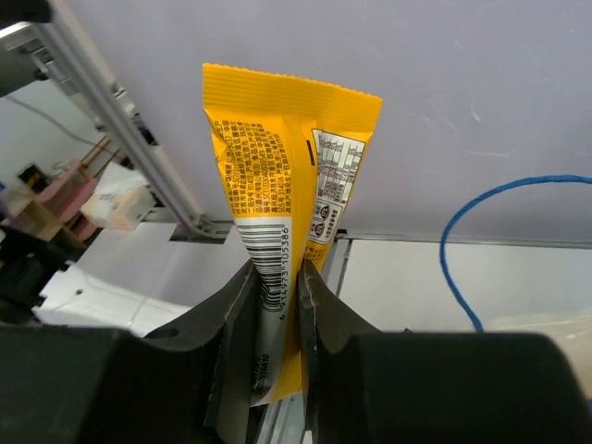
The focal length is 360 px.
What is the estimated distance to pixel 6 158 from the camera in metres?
2.235

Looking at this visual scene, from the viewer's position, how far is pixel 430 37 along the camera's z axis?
1.349 ft

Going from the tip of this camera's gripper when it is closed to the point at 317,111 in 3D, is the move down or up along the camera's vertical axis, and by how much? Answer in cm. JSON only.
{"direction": "up", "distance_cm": 5.8}

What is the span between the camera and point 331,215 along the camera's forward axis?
0.479 ft

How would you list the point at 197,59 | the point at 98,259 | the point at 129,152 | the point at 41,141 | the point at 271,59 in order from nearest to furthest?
the point at 271,59, the point at 197,59, the point at 129,152, the point at 98,259, the point at 41,141

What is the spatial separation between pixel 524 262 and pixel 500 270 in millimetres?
38

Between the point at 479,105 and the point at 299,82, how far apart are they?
16.48 inches

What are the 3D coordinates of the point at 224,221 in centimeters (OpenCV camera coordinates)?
(-15.9, -1.3, 79.9)

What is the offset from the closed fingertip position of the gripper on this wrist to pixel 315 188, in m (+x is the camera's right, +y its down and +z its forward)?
(0.013, -0.031, -0.016)

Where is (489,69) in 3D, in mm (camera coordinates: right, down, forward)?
(226, -184, 419)

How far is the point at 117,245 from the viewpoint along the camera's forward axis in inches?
33.54

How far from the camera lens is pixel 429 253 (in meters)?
0.596

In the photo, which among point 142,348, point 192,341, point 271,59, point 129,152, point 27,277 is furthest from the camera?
point 129,152

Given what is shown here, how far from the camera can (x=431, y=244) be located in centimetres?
60.6

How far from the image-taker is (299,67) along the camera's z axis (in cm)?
48.5

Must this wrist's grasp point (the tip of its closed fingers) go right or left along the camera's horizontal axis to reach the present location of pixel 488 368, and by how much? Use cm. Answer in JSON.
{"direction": "right", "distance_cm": 2.4}

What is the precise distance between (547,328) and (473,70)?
0.341m

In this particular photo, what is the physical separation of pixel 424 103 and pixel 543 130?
0.152 metres

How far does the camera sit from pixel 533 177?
1.665 ft

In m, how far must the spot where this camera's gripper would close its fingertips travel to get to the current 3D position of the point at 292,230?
0.030

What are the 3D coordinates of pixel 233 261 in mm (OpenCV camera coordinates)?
(-122, 66, 707)

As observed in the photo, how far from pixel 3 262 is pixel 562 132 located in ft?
2.263

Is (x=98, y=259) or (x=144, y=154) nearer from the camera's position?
(x=144, y=154)

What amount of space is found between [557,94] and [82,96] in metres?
0.646

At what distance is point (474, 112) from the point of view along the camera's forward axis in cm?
46.3

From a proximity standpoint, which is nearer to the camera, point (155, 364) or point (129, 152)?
point (155, 364)
